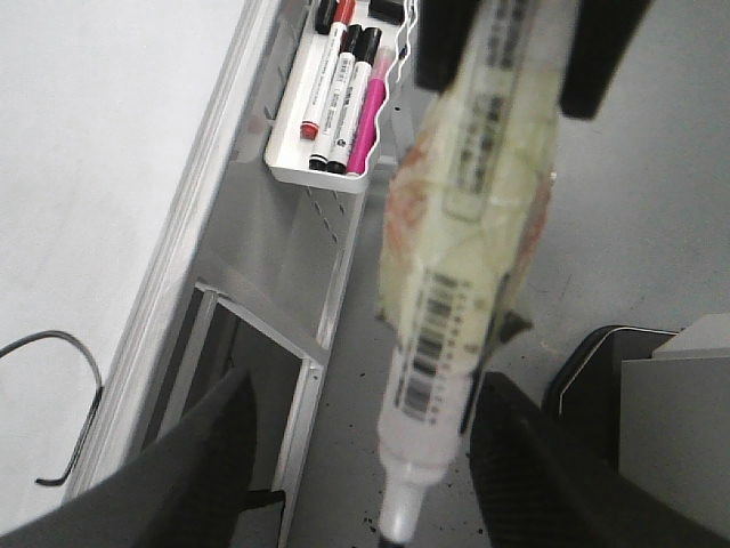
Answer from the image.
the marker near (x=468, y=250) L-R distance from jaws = 16 millimetres right
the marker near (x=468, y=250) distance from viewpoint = 85 millimetres
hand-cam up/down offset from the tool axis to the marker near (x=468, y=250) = 42 millimetres up
